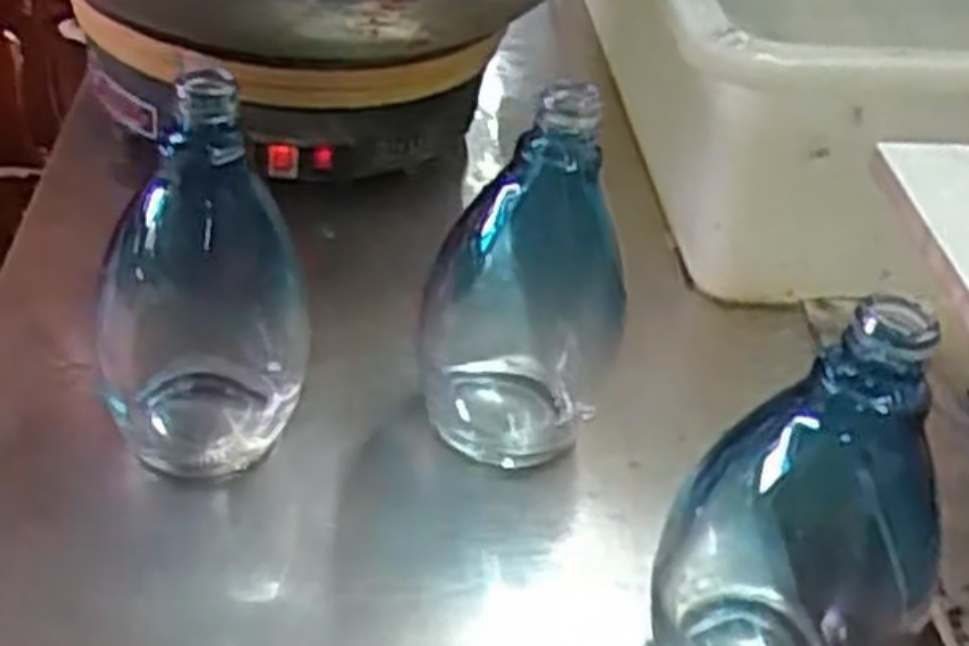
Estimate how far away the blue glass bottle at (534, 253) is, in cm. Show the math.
Endpoints: (595, 87), (471, 460)
Physical size ≈ 14.4 cm
Apparent size = √((595 - 471)² + (460 - 87)²) = 393 px
Focal length ≈ 1160 px
Depth = focal length × physical size / apparent size = 1160 × 14.4 / 393 = 42.5 cm
